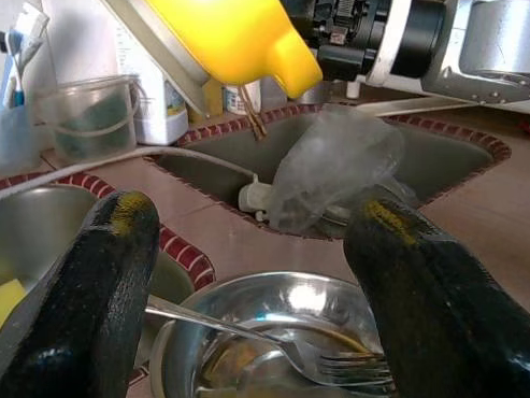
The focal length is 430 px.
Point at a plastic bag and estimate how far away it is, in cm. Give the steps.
Location: (349, 152)
Opposite edges: (272, 190), (394, 127)
Apparent size = sqrt((394 - 272)^2 + (190 - 127)^2) = 137 px
Physical size: about 20.1 cm
Distance from the camera = focal length * physical size / apparent size = 430 * 20.1 / 137 = 63.1 cm
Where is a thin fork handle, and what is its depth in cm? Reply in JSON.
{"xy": [158, 307], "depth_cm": 25.3}
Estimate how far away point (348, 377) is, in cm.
24.4
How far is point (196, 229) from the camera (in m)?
0.392
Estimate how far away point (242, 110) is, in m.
0.717
